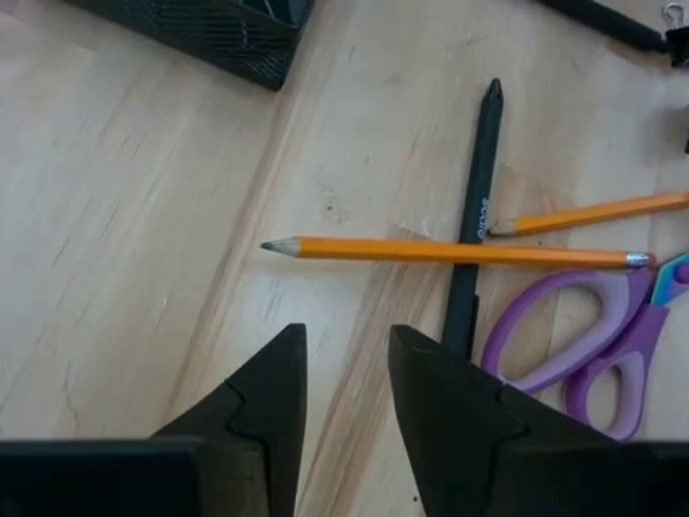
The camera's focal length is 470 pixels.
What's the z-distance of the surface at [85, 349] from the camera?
14.8 cm
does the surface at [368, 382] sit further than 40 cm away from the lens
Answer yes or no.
No
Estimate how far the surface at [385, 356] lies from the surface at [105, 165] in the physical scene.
12.7 cm
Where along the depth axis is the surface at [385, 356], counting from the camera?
18.2 cm
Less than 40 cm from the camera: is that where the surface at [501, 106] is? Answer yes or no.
Yes
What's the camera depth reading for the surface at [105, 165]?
16.3 cm
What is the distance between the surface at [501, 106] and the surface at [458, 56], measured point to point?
3.2 cm
